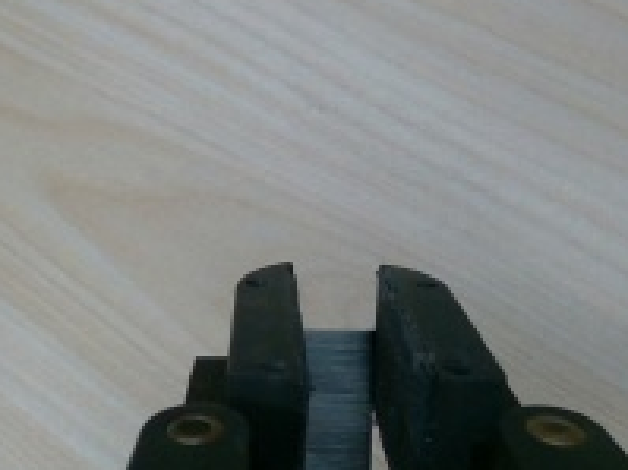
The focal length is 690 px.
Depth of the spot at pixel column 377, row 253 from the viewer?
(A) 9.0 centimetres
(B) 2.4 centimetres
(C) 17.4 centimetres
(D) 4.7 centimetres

C

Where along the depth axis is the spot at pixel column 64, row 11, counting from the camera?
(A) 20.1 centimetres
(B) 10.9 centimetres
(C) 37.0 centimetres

A

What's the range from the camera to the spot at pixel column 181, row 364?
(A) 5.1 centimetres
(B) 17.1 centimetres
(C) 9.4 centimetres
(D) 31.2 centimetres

B

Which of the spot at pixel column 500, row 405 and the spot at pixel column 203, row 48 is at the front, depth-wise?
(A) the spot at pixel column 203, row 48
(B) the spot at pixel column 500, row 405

B

